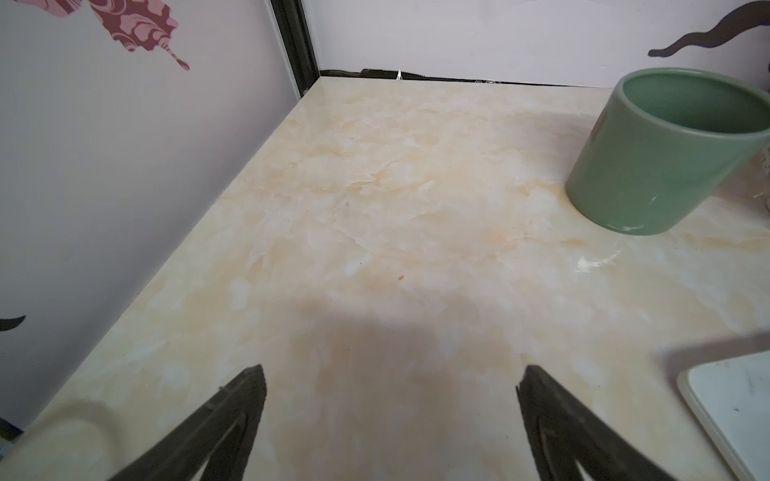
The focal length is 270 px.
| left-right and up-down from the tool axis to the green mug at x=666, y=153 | 16.1 cm to the right; 5.6 cm up. |
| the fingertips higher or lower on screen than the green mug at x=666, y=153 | Lower. |
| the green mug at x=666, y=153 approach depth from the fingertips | 9.4 cm. |
